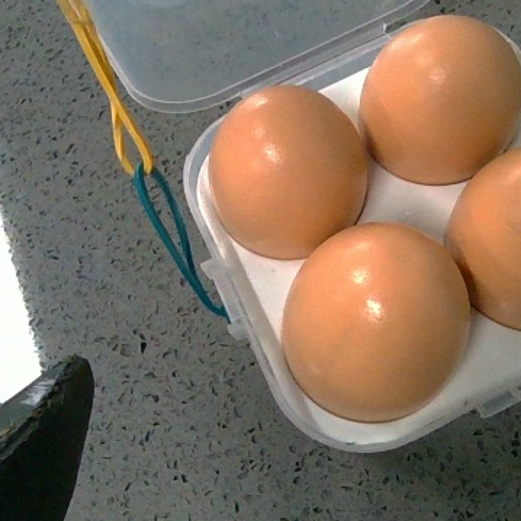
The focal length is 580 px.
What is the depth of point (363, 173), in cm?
15.0
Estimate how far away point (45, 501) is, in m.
0.085
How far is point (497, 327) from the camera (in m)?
0.138
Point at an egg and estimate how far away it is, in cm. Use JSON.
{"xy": [376, 320], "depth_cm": 11.8}
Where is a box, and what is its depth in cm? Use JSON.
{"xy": [508, 367], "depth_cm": 13.4}
